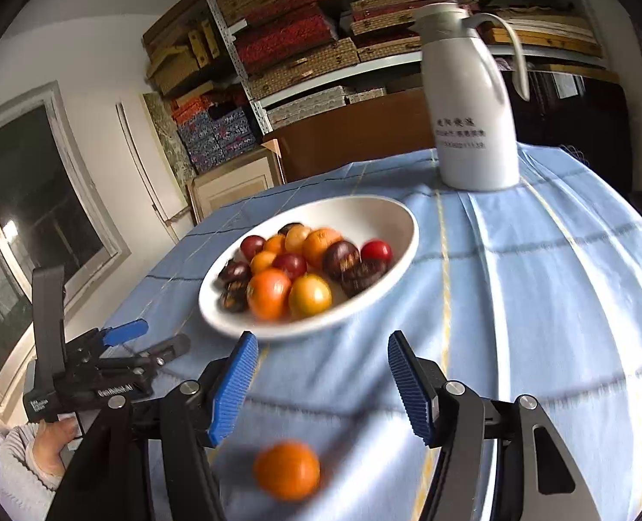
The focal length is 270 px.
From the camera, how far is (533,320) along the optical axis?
15.1cm

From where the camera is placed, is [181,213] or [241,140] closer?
[241,140]

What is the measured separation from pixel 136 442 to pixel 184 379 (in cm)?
20.7

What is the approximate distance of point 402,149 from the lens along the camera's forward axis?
1072 mm

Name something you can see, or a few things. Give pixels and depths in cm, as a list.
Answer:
- loose round orange fruit (286, 470): 10.7 cm

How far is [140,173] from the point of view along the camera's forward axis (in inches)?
46.70

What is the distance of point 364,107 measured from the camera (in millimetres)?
1023

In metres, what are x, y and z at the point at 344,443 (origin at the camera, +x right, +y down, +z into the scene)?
(0.014, 0.115, 0.138)

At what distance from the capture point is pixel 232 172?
51.20 inches

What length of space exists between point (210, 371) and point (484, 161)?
0.40 m

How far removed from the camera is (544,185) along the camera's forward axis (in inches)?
11.07

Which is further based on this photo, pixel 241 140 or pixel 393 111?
pixel 241 140

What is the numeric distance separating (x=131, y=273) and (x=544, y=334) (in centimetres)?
153.6

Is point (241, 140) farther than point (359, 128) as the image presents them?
Yes

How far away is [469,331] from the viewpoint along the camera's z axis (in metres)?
0.17

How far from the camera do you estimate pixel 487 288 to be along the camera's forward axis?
196mm

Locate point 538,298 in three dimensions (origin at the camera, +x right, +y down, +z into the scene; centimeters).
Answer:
(17.9, 3.0, 16.3)

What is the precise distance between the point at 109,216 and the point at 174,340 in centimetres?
132.3
